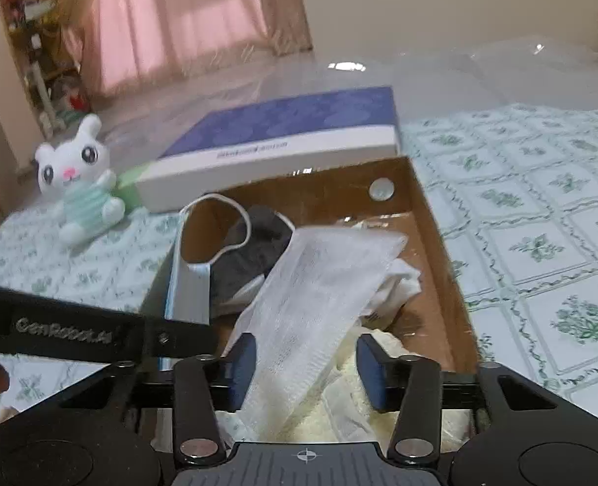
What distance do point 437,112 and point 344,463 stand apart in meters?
0.631

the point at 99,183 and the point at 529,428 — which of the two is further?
the point at 99,183

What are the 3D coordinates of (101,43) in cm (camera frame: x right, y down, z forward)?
(-115.9, -117.3, 170.0)

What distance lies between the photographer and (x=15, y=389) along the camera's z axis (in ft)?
0.911

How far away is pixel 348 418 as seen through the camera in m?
0.158

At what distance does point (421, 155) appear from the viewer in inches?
18.16

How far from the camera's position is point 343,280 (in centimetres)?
20.7

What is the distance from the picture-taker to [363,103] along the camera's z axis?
0.509m

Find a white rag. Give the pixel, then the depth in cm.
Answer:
(398, 283), 23.1 cm

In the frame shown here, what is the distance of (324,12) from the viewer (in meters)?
1.045

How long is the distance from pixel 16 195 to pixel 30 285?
1.429m

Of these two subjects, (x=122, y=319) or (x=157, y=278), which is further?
(x=157, y=278)

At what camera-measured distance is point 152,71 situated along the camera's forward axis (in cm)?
183.5

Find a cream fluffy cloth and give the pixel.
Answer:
(356,401)

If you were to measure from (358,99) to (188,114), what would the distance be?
607 millimetres

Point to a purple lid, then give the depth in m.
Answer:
[278, 145], 0.439 m

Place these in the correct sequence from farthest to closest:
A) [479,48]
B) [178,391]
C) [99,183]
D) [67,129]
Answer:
[67,129] > [479,48] > [99,183] > [178,391]

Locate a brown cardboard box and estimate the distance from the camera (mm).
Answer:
(445,258), 222 mm

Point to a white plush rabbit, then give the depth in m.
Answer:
(79,185), 0.463 m

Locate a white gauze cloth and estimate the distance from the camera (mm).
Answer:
[322, 288], 209 mm

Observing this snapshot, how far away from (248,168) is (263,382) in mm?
300

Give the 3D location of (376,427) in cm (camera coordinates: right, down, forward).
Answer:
(3.6, 8.5, 15.3)

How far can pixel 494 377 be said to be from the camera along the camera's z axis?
82mm
